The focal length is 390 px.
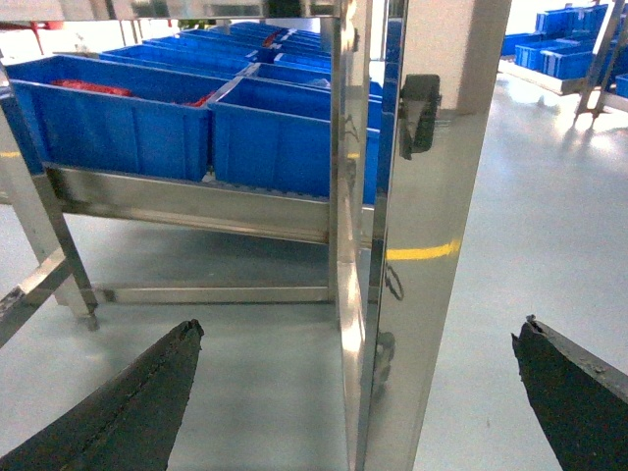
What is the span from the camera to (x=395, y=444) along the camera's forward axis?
0.936 ft

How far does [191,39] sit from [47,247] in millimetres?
1454

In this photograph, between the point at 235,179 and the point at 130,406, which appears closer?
the point at 130,406

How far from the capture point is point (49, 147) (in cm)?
85.0

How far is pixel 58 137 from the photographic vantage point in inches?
32.91

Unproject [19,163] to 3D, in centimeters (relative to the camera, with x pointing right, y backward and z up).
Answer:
(-52.6, -68.8, 14.4)

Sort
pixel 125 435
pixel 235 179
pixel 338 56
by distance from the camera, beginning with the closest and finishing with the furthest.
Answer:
pixel 125 435, pixel 338 56, pixel 235 179

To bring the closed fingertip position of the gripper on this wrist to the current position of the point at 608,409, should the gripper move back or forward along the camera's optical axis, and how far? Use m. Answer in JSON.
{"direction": "back", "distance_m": 0.031}

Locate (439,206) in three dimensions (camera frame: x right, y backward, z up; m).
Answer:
(0.056, -0.183, 0.018)

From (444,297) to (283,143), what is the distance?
0.70 metres

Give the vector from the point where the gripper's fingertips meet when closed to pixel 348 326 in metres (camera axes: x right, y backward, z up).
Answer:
(0.040, -0.556, -0.113)

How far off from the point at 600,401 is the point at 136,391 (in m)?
0.09

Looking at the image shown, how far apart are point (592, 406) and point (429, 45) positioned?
0.423 ft

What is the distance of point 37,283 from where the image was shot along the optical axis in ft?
2.37

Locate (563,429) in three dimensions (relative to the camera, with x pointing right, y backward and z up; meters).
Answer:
(0.052, -0.083, -0.039)

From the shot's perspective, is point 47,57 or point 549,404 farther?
point 47,57

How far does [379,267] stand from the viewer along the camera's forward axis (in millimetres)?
210

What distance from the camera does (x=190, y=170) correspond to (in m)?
0.87

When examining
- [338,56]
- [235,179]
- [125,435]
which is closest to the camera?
[125,435]

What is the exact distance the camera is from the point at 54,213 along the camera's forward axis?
0.76 m

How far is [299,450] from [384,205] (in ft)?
1.99

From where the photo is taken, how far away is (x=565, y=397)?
0.265ft

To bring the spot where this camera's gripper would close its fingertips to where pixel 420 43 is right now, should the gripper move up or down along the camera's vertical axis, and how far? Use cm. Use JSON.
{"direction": "up", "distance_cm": 9.8}

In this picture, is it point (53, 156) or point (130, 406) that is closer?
point (130, 406)

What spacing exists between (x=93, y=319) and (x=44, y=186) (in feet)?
1.03

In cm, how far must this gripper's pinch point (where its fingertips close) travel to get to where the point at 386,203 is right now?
9.7

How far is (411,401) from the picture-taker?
0.26 meters
